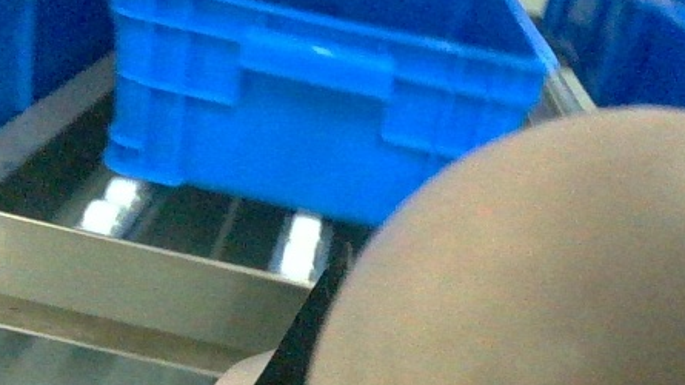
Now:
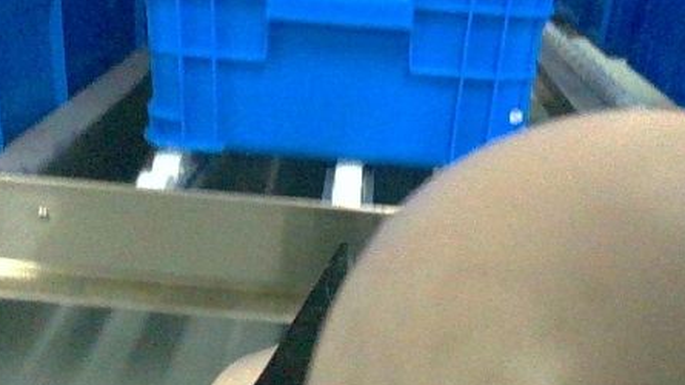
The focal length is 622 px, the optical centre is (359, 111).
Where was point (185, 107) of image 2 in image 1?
[148, 137]
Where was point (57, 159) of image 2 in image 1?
[5, 177]
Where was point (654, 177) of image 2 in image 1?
on the gripper
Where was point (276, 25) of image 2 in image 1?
[249, 73]
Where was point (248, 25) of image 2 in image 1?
[222, 66]
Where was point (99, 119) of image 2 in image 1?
[58, 134]
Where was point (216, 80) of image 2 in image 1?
[183, 116]
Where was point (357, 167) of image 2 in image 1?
[317, 220]
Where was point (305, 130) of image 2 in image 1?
[267, 177]
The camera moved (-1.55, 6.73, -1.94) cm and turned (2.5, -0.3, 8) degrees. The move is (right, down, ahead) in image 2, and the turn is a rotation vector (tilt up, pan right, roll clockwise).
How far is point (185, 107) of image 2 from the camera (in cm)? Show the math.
Match in image 1: (148, 137)
Lens distortion: small
With the camera's turn undone = (148, 137) rotated by (-2.5, 0.3, -8) degrees = (158, 193)
Parallax in y = 193 - 107 = 86 px
Pixels from centre = 193 - 111 = 82 px
Depth = (focal length * move down - pixels from centre * move ahead) / parallax = (622 * 6.73 - 82 * (-1.94)) / 86 = (4186.06 - (-159.08)) / 86 = 4345.14 / 86 = 50.5 cm
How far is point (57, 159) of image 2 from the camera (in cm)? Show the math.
Match in image 1: (5, 177)
Lens distortion: small
With the camera's turn undone = (5, 177) rotated by (-2.5, 0.3, -8) degrees = (21, 253)
Parallax in y = 253 - 159 = 94 px
Pixels from centre = 253 - 111 = 142 px
Depth = (focal length * move down - pixels from centre * move ahead) / parallax = (622 * 6.73 - 142 * (-1.94)) / 94 = (4186.06 - (-275.48)) / 94 = 4461.54 / 94 = 47.5 cm
